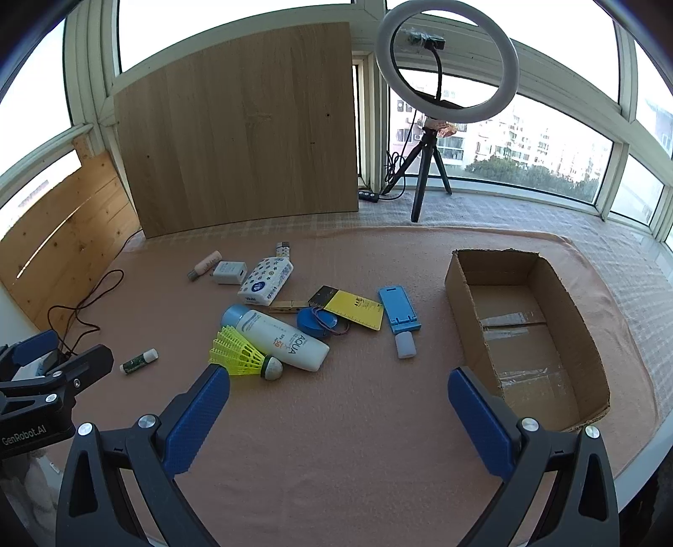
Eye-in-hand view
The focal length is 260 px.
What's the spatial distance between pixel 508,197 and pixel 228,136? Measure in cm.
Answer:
72.2
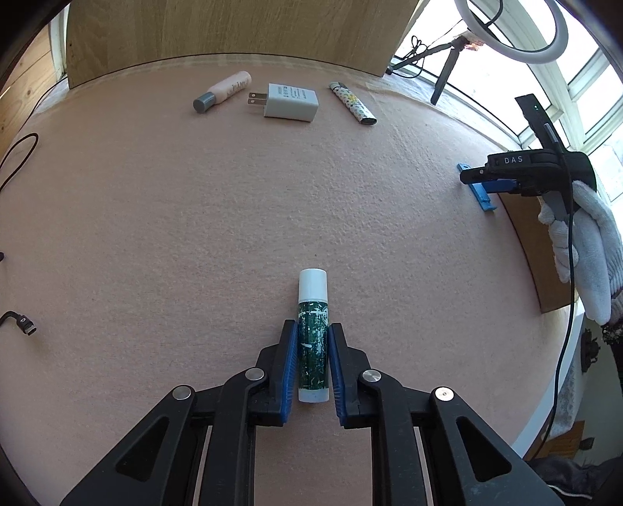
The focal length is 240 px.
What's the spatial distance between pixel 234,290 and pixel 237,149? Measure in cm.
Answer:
11.1
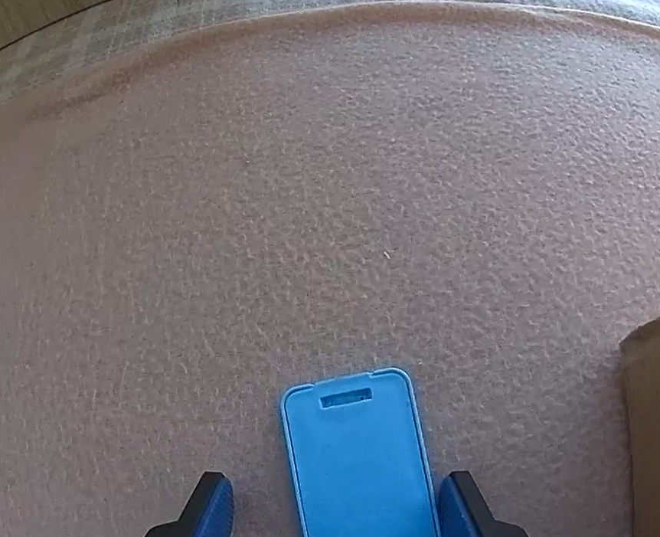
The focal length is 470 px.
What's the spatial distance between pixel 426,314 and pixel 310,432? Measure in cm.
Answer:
4.7
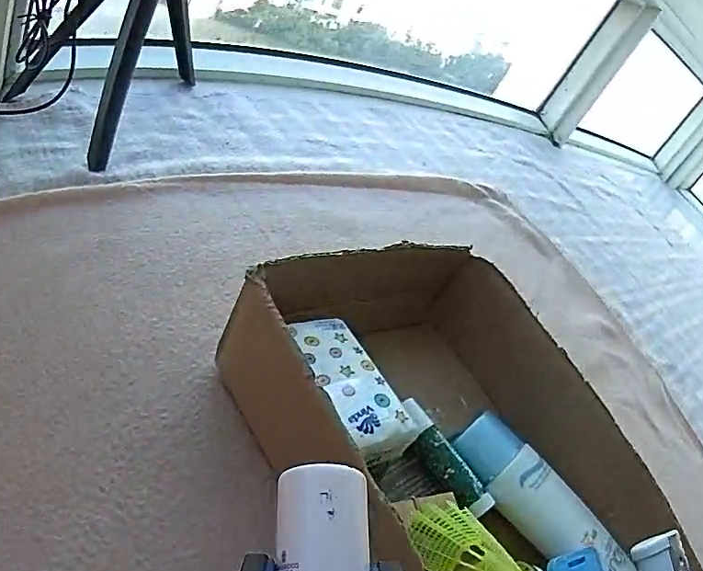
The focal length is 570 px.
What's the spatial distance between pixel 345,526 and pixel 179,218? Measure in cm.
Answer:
28.6
